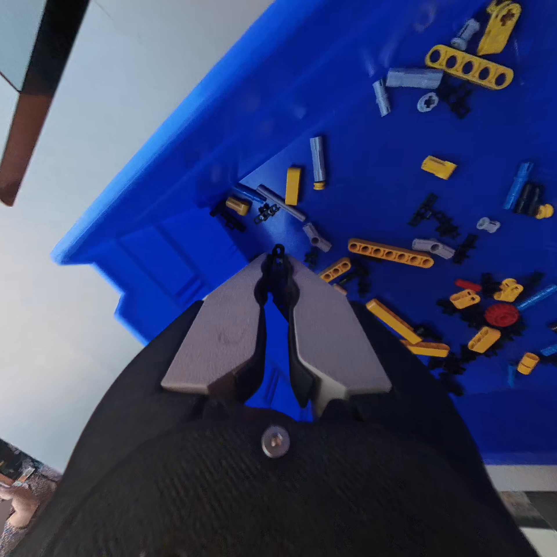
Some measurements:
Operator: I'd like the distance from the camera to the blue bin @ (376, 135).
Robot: Depth: 13.2cm.
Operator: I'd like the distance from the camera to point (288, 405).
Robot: Depth: 18.3cm.
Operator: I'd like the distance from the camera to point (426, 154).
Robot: Depth: 13.2cm.
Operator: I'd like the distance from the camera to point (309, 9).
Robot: Depth: 4.6cm.
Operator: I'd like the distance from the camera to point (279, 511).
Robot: Depth: 4.1cm.
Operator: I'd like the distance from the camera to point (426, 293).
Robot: Depth: 17.4cm.
